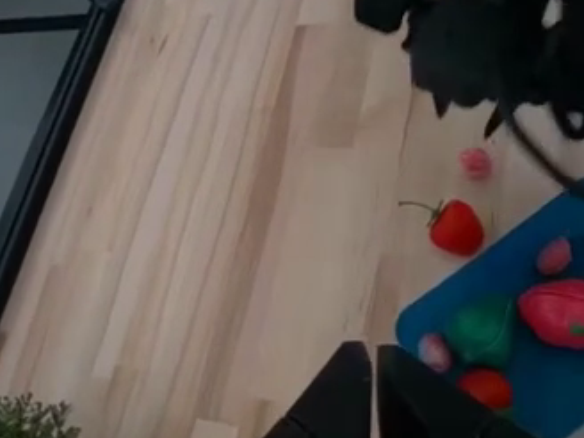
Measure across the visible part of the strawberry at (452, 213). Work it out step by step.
Real span ≈ 3.7 cm
Edges: (430, 233), (465, 203)
Span in the image = √((465 − 430)² + (233 − 203)²) = 46 px
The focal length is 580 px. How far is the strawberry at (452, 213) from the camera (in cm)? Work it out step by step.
Depth = focal length × real span ÷ span in the image = 580 × 3.7 ÷ 46 = 46.7 cm
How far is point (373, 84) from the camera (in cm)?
57.1
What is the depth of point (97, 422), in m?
0.517
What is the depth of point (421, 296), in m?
0.471
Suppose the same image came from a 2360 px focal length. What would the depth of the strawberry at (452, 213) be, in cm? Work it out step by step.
Depth = focal length × real span ÷ span in the image = 2360 × 3.7 ÷ 46 = 189.8 cm
